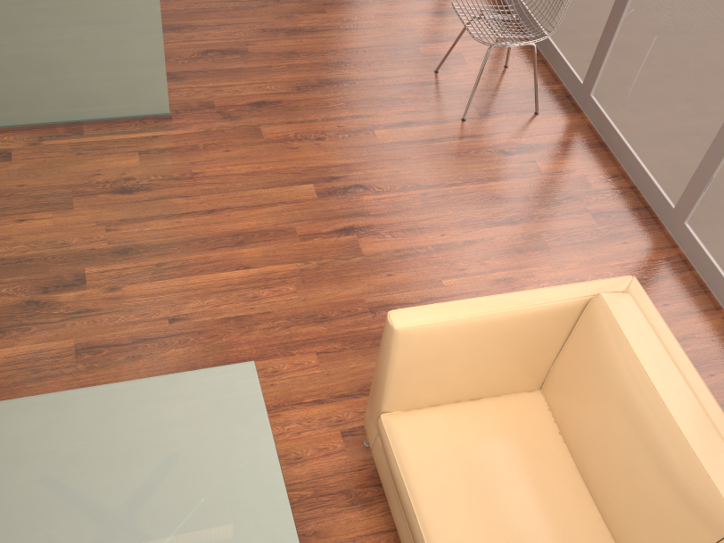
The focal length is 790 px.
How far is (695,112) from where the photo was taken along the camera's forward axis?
3705 mm

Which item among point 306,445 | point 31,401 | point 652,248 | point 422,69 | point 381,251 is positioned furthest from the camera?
point 422,69

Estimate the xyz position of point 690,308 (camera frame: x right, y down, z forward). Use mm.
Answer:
(1502, 174, 3627)

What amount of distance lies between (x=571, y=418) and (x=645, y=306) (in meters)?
0.42

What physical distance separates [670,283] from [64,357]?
271 cm

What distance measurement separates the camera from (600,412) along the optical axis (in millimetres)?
2386

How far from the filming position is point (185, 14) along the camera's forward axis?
15.7 feet

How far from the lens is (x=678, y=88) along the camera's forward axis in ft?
12.4

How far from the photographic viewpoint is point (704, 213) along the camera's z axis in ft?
12.1

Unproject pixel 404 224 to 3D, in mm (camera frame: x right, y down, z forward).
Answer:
(201, -222, 3783)

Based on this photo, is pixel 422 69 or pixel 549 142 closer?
pixel 549 142

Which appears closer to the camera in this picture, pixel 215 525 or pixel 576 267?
pixel 215 525

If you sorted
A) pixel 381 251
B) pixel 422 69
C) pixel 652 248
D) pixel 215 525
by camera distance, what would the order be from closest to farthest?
pixel 215 525, pixel 381 251, pixel 652 248, pixel 422 69

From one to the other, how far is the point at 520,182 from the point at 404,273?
3.07ft

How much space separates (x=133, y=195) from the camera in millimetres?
3698

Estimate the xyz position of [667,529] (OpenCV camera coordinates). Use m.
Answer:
(0.85, 0.71, 2.15)

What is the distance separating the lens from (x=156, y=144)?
3.96 m

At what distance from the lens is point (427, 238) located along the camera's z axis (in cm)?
374

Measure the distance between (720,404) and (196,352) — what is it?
85.7 inches

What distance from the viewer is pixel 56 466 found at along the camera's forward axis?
2.14m

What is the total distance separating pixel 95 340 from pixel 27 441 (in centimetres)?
97

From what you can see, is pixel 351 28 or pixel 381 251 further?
pixel 351 28

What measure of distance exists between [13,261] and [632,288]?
249 centimetres
